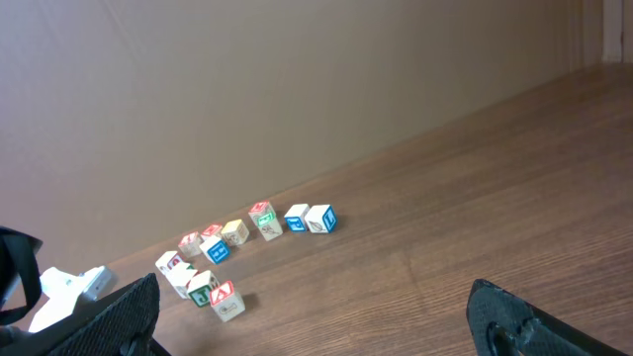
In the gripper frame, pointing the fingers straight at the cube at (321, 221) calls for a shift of 0.9 centimeters right and 16.7 centimeters down.
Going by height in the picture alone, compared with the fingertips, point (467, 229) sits higher.
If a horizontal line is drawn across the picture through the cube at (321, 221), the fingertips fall below it.
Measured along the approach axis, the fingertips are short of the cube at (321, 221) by 30.4 centimeters.
